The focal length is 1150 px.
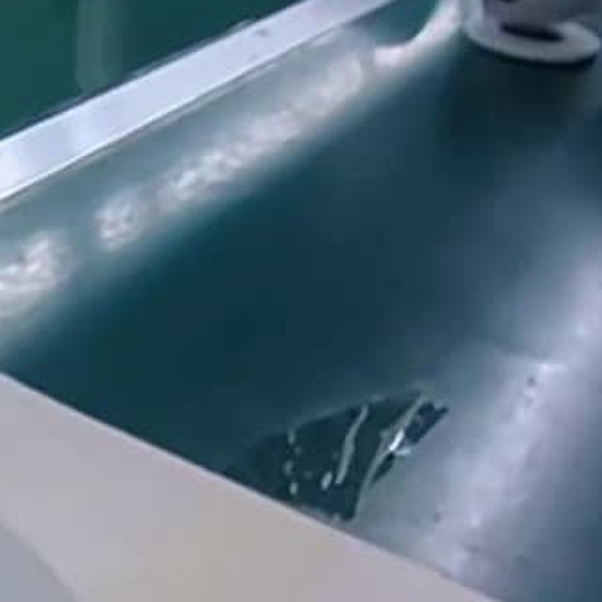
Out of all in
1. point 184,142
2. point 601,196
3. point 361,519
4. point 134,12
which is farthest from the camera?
point 134,12

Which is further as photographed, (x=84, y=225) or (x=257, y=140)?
(x=257, y=140)

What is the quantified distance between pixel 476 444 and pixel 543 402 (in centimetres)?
4.2

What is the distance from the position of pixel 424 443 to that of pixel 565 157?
399 mm

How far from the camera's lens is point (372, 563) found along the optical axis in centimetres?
35.5

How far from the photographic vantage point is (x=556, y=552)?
37.5 cm

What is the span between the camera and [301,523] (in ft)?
1.198

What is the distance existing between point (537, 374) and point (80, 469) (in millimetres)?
186

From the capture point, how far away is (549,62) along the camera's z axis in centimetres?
78.7

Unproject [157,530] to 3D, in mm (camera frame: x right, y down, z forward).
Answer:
(-43, 69, 348)

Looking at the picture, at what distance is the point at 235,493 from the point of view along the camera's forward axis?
0.372m

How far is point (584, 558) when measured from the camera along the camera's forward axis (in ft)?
1.224

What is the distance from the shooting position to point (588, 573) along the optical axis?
0.368 metres

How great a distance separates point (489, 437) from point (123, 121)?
0.803ft

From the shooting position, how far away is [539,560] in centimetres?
37.2

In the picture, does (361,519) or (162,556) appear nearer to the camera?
(162,556)

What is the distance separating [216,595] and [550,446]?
15.0 cm

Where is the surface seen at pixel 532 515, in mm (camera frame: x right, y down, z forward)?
(76, 71, 388)

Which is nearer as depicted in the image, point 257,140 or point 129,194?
point 129,194

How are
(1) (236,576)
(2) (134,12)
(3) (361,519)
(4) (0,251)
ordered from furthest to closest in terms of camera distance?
(2) (134,12) → (4) (0,251) → (3) (361,519) → (1) (236,576)

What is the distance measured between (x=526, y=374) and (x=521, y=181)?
331 millimetres

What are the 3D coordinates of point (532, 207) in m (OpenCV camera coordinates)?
(0.148, -0.060, 0.745)

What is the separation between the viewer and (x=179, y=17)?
125.3 centimetres
